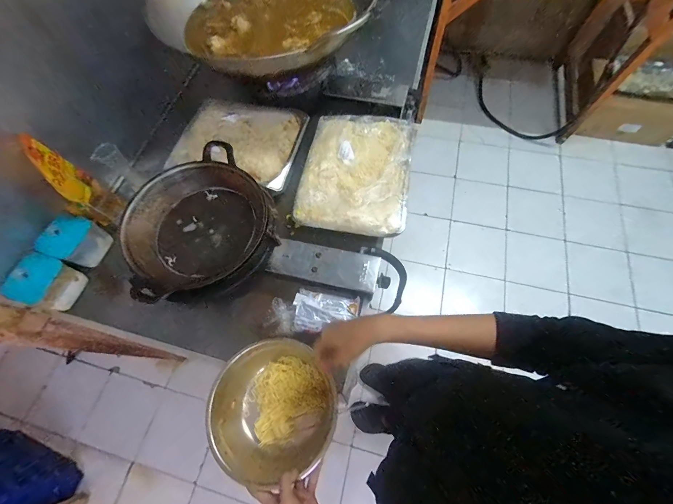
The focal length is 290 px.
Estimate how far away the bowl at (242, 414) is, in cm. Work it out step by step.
Opposite edges: (271, 338), (271, 491)
Physical span ~ 29.1 cm
Span in the image = 491 - 338 = 153 px
Depth = focal length * physical span / span in the image = 290 * 29.1 / 153 = 55.2 cm
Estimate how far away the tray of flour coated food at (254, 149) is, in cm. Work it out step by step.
Opposite edges: (184, 129), (296, 154)
Physical span ~ 30.1 cm
Span in the image = sqrt((296 - 184)**2 + (154 - 129)**2) = 115 px
Depth = focal length * physical span / span in the image = 290 * 30.1 / 115 = 75.9 cm
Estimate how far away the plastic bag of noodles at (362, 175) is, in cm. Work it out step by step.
Opposite edges: (300, 177), (409, 177)
Physical span ~ 28.3 cm
Span in the image = 409 - 300 = 109 px
Depth = focal length * physical span / span in the image = 290 * 28.3 / 109 = 75.3 cm
